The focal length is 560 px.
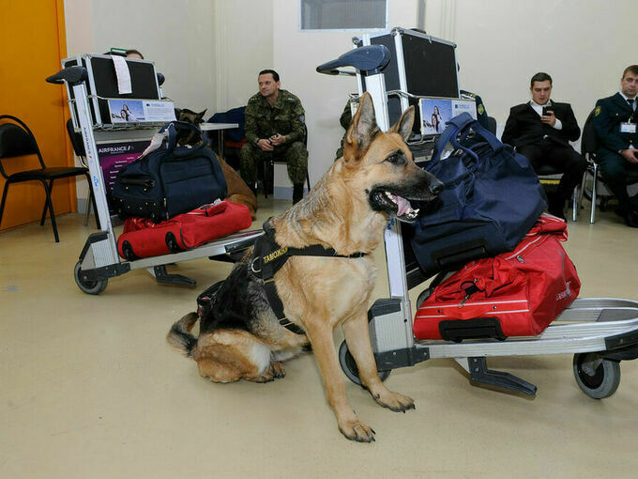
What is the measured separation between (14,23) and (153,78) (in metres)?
2.26

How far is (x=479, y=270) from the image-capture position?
7.11 ft

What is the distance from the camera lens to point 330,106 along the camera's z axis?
7.13m

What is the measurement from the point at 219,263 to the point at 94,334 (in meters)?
1.60

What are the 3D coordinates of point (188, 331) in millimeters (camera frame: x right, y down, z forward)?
(-609, 426, 2628)

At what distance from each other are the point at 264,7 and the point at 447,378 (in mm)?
6966

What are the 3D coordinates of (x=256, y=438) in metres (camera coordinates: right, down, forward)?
(-0.23, 0.72, 2.05)

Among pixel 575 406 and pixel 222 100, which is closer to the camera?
pixel 575 406

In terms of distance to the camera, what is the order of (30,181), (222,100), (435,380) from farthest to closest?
(222,100) → (30,181) → (435,380)

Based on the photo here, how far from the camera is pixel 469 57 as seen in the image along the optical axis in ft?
24.3

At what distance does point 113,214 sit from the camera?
3677 mm

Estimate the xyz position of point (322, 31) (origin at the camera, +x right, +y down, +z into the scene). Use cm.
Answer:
(4, -254, 689)

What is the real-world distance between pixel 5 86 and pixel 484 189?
483cm

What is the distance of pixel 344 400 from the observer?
6.86ft

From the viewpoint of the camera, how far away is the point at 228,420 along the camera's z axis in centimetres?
218

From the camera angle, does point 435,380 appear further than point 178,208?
No

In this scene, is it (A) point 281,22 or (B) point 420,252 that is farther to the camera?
(A) point 281,22

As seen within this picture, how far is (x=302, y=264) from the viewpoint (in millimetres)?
2092

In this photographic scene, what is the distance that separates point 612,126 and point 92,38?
5577 mm

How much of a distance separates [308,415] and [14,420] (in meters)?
1.11

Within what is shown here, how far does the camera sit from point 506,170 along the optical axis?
2195 millimetres

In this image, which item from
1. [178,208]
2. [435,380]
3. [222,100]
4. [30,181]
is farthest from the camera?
[222,100]

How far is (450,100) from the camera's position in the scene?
2521 mm
